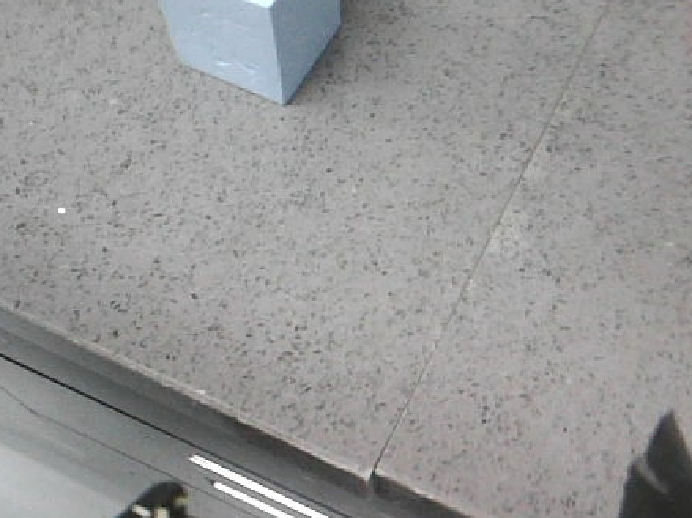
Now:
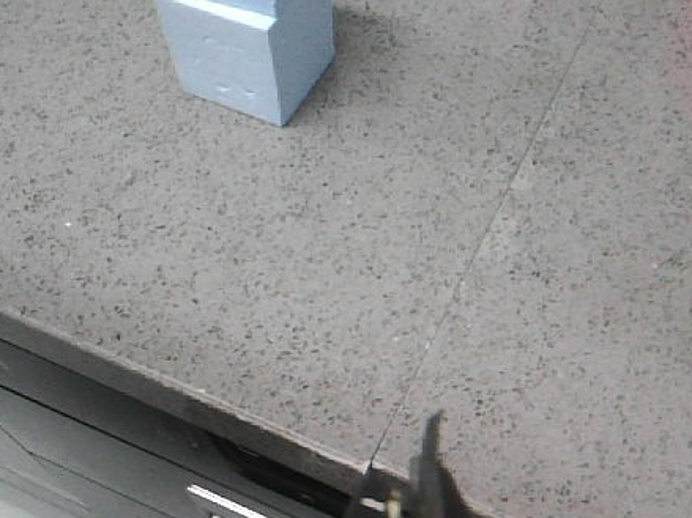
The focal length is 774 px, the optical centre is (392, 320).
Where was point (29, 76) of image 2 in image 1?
[18, 44]
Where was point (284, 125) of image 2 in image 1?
[286, 103]
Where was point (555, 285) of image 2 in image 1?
[566, 285]
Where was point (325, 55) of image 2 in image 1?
[330, 26]
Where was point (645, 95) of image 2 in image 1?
[667, 75]
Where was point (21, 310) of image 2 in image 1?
[15, 304]
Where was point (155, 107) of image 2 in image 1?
[151, 81]
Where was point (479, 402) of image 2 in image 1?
[485, 408]
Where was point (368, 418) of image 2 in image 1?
[371, 423]
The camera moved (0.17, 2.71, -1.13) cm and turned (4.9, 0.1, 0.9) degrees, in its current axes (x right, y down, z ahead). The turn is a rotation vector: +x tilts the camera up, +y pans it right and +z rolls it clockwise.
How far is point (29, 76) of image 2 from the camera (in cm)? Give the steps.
In image 1: (18, 44)
Lens distortion: small
With the camera's turn undone = (18, 44) rotated by (-4.9, -0.1, -0.9) degrees = (22, 122)
Parallax in y = 122 − 76 = 46 px
Pixels from centre = 122 − 320 = -198 px
Depth = (focal length × move down − pixels from centre × move ahead) ÷ parallax = (774 × 2.71 − (-198) × (-1.13)) ÷ 46 = (2097.54 − 223.74) ÷ 46 = 1873.8 ÷ 46 = 40.7 cm
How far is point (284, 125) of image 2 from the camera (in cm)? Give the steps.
In image 1: (286, 103)
Lens distortion: small
With the camera's turn undone = (286, 103) rotated by (-4.9, -0.1, -0.9) degrees = (284, 174)
Parallax in y = 174 − 125 = 49 px
Pixels from centre = 174 − 320 = -146 px
Depth = (focal length × move down − pixels from centre × move ahead) ÷ parallax = (774 × 2.71 − (-146) × (-1.13)) ÷ 49 = (2097.54 − 164.98) ÷ 49 = 1932.56 ÷ 49 = 39.4 cm
